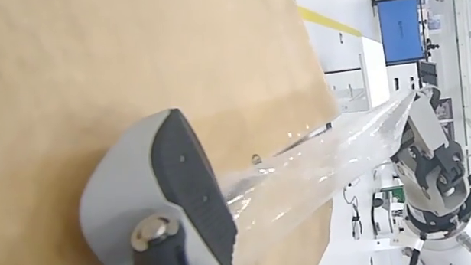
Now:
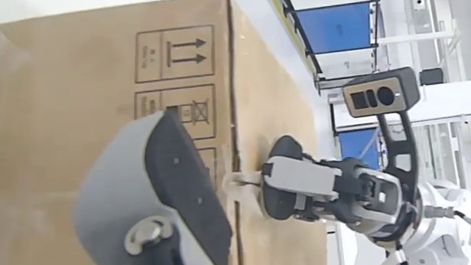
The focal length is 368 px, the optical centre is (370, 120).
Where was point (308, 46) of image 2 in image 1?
out of view
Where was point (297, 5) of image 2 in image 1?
out of view
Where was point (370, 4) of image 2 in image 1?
out of view
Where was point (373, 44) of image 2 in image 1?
out of view
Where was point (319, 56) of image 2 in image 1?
out of view
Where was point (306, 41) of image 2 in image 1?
out of view
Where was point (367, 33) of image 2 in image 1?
out of view
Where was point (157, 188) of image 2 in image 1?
on the gripper
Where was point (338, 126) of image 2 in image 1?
out of view
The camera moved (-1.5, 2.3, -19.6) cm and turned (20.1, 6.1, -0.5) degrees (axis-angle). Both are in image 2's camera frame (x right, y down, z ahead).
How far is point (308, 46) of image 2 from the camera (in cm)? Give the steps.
Same point in image 1: out of view, so can't triangulate
Depth by eye ≈ 491.2 cm
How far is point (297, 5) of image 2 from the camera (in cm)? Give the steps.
Same point in image 1: out of view, so can't triangulate
Depth by eye ≈ 403.1 cm
